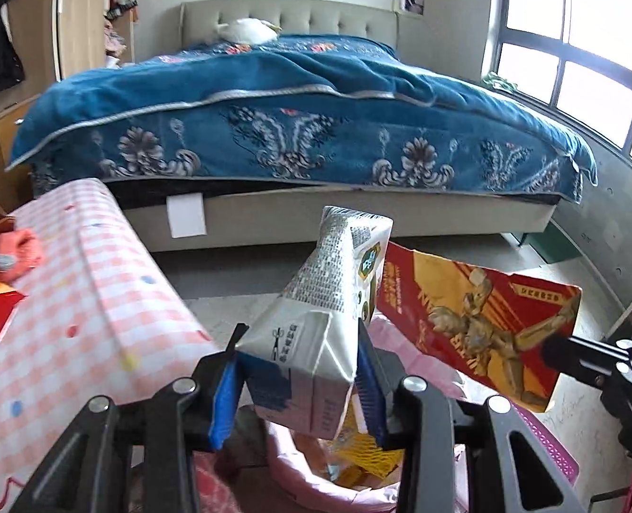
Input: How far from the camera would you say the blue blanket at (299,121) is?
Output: about 50.7 centimetres
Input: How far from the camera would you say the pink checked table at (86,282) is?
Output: about 21.0 centimetres
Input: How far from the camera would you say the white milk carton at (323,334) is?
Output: about 8.7 centimetres
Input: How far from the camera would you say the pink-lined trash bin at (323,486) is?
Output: about 23.0 centimetres
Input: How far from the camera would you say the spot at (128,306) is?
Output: about 20.3 centimetres
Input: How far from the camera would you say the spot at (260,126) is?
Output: about 49.7 centimetres
